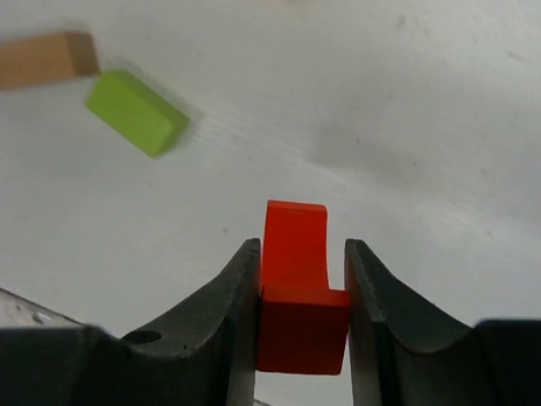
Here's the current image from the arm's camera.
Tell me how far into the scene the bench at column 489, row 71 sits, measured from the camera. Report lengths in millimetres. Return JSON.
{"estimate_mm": 228}
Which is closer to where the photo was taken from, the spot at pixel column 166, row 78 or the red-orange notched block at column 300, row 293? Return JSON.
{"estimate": "red-orange notched block at column 300, row 293"}
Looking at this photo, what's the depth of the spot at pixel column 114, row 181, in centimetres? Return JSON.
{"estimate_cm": 29.9}
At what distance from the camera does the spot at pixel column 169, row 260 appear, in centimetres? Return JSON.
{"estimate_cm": 30.8}
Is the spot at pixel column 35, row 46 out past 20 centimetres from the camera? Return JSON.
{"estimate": true}
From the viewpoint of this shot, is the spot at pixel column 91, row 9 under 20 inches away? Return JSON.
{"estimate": true}
